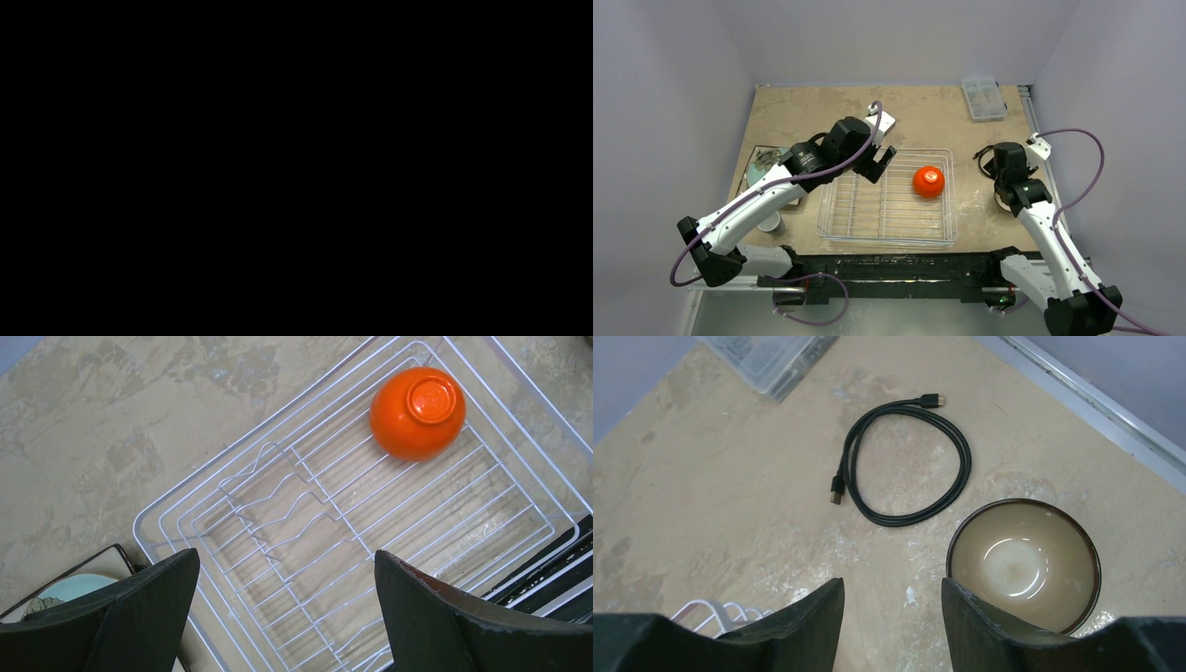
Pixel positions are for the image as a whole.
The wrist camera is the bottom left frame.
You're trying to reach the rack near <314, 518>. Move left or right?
Right.

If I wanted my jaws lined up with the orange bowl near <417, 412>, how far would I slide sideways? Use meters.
0.130 m to the right.

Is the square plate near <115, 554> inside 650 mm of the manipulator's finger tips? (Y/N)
Y.

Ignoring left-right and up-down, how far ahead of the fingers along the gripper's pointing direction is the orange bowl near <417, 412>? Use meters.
0.204 m.

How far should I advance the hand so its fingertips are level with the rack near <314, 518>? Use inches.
7.1 in.

